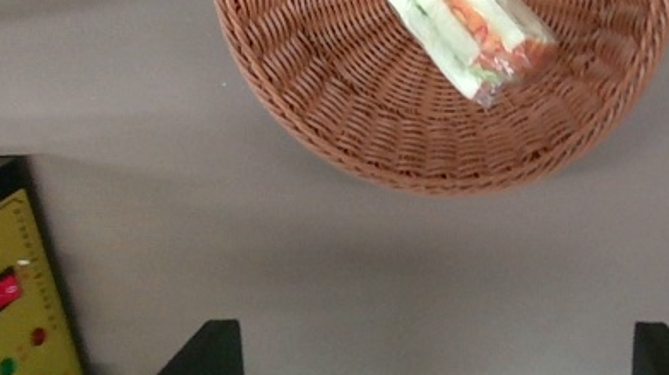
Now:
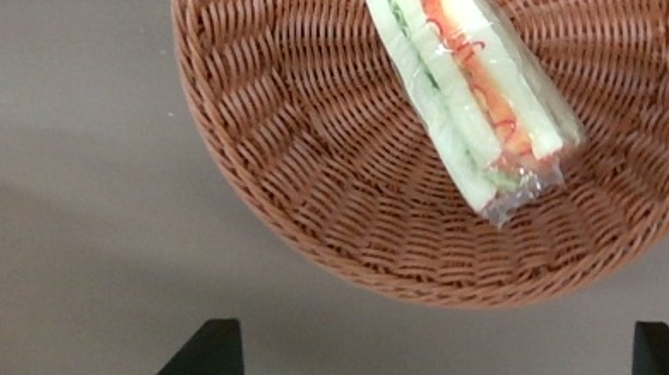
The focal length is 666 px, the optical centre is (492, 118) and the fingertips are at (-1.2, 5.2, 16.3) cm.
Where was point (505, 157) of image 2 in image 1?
[483, 54]
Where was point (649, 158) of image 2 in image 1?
[611, 48]
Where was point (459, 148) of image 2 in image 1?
[449, 55]
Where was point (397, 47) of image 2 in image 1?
out of view
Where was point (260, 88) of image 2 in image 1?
[292, 47]
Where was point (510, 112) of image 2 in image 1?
[482, 20]
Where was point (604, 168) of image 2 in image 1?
[578, 64]
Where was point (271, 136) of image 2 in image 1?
[307, 84]
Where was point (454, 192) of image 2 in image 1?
[461, 105]
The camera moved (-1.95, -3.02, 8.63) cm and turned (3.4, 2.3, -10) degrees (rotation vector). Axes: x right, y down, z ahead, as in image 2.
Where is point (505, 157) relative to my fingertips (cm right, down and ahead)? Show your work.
Match in image 1: (483, 54)
Lens distortion: small
With the camera's turn undone = (483, 54) rotated by (-3.4, -2.3, 10) degrees = (464, 91)
Disparity in y = 91 - 157 = -66 px
Pixels from centre = 91 - 118 = -27 px
Depth = (focal length * move down - pixels from centre * move ahead) / disparity = (666 * (-3.02) - (-27) * 8.63) / (-66) = (-2011.32 - (-233.01)) / (-66) = -1778.31 / (-66) = 26.9 cm
Right of the camera = (x - centre x) * depth / focal length = (505 - 492) * 26.9 / 666 = 0.5 cm
Down from the camera = (y - centre y) * depth / focal length = (157 - 118) * 26.9 / 666 = 1.6 cm
From the fingertips = (right, down, depth) - fingertips = (0.5, 1.6, 26.9) - (-1.2, 5.2, 16.3) = (1.7, -3.6, 10.6) cm
Would the fingertips close on that exact spot? no
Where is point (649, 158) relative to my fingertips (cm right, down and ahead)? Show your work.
Match in image 1: (611, 48)
Lens distortion: small
With the camera's turn undone = (611, 48) rotated by (-3.4, -2.3, 10) degrees = (590, 107)
Disparity in x = 590 - 649 = -59 px
Pixels from centre = 590 - 492 = 98 px
Depth = (focal length * move right - pixels from centre * move ahead) / disparity = (666 * (-1.95) - 98 * 8.63) / (-59) = (-1298.7 - 845.74) / (-59) = -2144.44 / (-59) = 36.3 cm
Right of the camera = (x - centre x) * depth / focal length = (649 - 492) * 36.3 / 666 = 8.6 cm
Down from the camera = (y - centre y) * depth / focal length = (158 - 118) * 36.3 / 666 = 2.2 cm
From the fingertips = (right, down, depth) - fingertips = (8.6, 2.2, 36.3) - (-1.2, 5.2, 16.3) = (9.8, -3.0, 20.0) cm
Would the fingertips close on that exact spot? no
